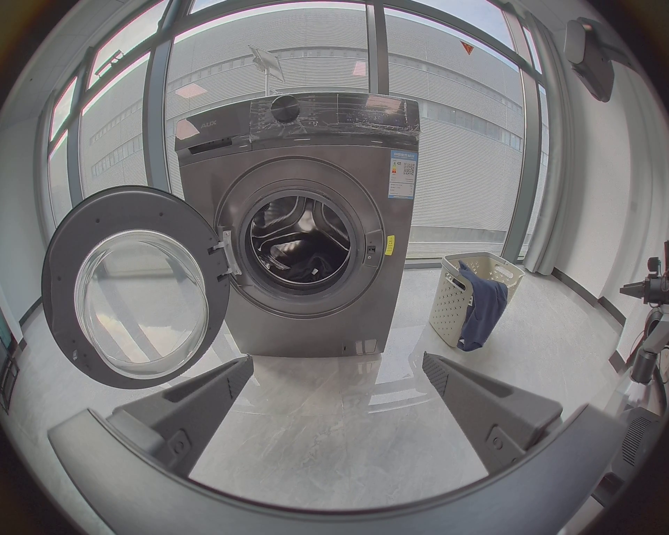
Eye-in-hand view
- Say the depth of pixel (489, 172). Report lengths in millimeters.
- 1083 millimeters
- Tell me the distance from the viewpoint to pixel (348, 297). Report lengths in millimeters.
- 536 millimeters
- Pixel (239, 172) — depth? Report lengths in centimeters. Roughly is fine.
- 36 centimeters
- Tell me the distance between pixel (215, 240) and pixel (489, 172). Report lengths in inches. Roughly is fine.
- 73 inches
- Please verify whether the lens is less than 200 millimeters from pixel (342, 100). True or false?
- false
